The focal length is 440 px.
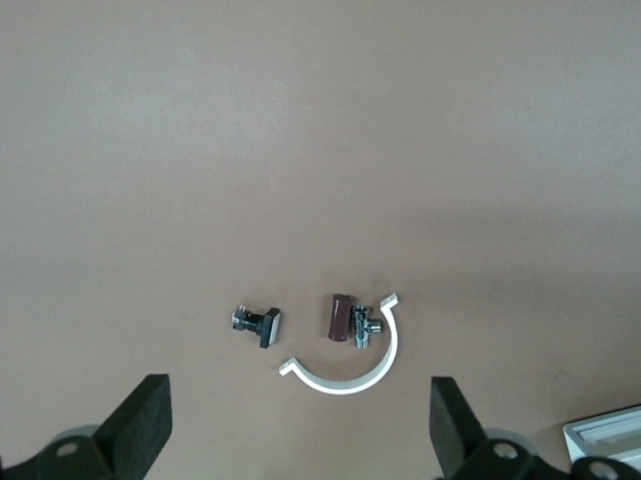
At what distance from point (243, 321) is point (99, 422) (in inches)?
11.48

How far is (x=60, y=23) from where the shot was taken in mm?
576

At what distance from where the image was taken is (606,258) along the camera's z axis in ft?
1.97

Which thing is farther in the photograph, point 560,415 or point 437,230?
point 560,415

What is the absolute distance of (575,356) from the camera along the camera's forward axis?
0.63 meters

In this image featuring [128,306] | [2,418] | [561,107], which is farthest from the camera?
[2,418]

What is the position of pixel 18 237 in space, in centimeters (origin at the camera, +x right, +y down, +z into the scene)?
(-43.2, -0.4, 63.4)

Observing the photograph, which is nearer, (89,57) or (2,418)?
(89,57)

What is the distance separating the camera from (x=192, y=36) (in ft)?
1.88

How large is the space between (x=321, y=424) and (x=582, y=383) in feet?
1.28

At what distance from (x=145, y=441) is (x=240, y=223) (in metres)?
0.49

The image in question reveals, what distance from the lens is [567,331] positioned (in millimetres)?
623

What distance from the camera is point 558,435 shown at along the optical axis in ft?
2.15

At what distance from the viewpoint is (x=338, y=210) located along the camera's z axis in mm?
606

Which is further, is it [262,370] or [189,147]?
[262,370]

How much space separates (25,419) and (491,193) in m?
0.77

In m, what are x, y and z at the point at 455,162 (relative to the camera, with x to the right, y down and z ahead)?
(0.182, -0.105, 0.587)

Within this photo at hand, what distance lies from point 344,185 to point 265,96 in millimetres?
158

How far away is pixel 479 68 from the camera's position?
563mm

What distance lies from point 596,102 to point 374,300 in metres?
0.40

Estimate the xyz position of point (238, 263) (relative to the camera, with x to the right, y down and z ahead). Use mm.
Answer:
(-116, 33, 627)

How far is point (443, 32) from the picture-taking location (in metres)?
0.56

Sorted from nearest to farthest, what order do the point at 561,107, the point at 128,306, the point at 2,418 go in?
the point at 561,107 → the point at 128,306 → the point at 2,418
